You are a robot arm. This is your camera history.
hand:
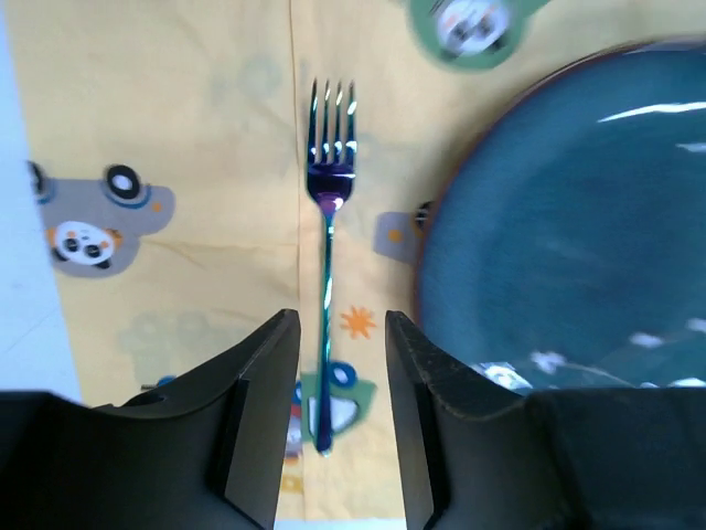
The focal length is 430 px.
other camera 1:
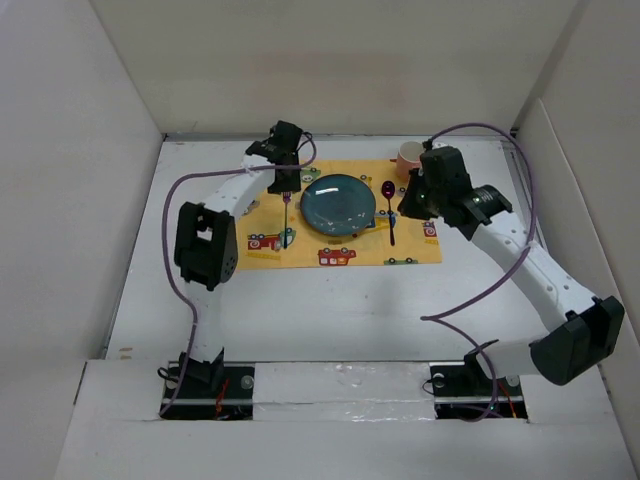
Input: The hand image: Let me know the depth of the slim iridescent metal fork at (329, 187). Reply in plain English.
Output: The distance from the camera to the slim iridescent metal fork at (329, 187) is 212 mm.
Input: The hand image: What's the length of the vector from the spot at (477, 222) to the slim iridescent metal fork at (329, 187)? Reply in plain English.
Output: Going straight from the spot at (477, 222) to the slim iridescent metal fork at (329, 187) covers 74 mm.
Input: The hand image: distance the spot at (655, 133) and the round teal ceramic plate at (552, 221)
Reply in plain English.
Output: A string stretched from the spot at (655, 133) to the round teal ceramic plate at (552, 221) would measure 59 mm.
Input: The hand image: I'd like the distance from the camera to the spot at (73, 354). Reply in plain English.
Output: The depth of the spot at (73, 354) is 243 mm.
